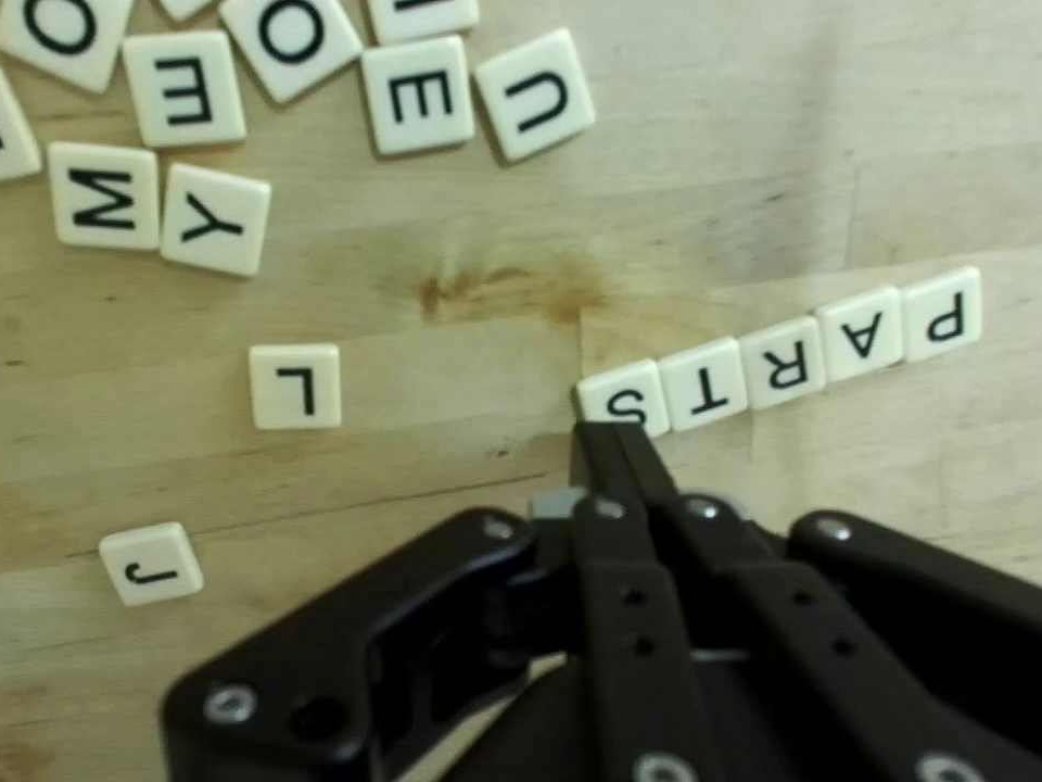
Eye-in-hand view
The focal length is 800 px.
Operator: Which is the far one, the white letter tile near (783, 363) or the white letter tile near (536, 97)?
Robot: the white letter tile near (783, 363)
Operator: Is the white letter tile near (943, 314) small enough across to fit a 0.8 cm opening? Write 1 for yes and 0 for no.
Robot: 0
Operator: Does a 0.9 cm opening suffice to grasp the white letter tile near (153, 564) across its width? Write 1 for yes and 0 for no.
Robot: 0
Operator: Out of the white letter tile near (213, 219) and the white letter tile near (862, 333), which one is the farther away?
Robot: the white letter tile near (862, 333)
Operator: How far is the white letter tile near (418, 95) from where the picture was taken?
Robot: approximately 14.8 cm
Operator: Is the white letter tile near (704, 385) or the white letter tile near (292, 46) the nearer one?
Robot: the white letter tile near (292, 46)
